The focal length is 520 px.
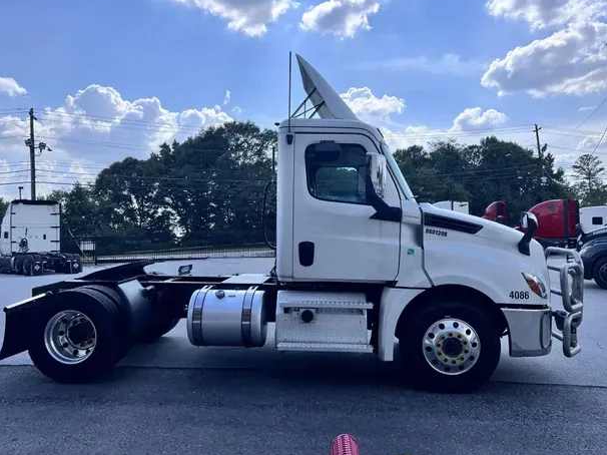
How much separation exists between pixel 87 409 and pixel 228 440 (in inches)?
63.1

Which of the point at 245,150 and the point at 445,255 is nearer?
the point at 445,255

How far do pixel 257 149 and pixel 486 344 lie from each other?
167 feet

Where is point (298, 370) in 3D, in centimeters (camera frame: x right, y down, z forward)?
(-5, 172, 633)

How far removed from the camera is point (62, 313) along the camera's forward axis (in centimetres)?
580

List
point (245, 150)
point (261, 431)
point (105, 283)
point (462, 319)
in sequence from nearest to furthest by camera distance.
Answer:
1. point (261, 431)
2. point (462, 319)
3. point (105, 283)
4. point (245, 150)

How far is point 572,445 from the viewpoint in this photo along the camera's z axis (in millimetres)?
4214

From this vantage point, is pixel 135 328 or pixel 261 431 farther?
pixel 135 328

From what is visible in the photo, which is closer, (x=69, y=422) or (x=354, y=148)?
(x=69, y=422)

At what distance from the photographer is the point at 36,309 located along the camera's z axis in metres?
5.85

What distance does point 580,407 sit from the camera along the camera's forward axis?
16.7 feet

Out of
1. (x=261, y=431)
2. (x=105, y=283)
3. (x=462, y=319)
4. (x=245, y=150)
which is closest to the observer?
(x=261, y=431)

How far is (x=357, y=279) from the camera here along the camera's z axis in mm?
5517

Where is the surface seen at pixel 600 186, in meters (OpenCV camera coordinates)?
(40.04, -5.47, 70.26)

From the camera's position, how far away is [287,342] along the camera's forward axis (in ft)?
18.0

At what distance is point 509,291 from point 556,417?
1224mm

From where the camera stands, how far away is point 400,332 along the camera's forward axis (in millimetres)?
5498

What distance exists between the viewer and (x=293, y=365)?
6.55m

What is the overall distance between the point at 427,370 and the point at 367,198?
185 cm

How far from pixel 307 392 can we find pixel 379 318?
42.7 inches

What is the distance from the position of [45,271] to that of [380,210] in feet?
77.5

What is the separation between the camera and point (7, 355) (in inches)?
230

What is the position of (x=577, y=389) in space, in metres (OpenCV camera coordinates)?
(2.95, 1.74, 5.64)
